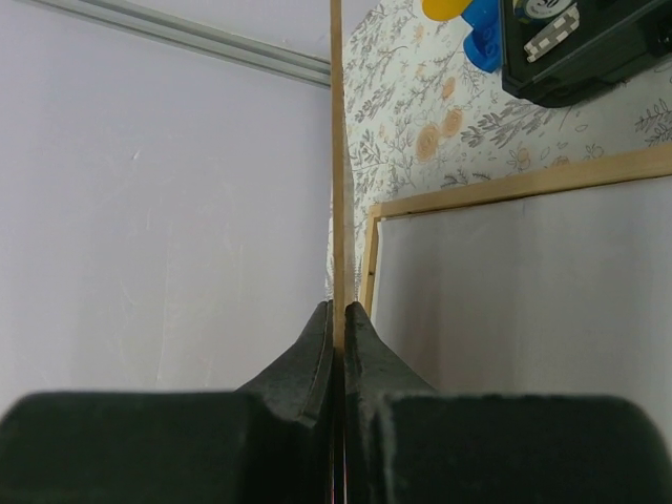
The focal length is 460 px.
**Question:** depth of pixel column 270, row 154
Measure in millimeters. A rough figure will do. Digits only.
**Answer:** 715

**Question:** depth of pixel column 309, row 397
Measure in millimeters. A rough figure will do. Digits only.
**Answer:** 74

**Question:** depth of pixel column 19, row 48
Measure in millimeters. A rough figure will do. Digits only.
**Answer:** 586

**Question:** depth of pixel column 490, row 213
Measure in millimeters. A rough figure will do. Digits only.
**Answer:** 368

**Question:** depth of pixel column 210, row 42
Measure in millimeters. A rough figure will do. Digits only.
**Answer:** 681

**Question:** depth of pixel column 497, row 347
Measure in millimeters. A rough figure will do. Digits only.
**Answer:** 344

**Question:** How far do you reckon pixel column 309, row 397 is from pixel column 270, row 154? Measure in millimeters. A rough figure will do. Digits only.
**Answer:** 671

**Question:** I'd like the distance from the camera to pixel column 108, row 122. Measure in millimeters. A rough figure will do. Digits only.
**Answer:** 620

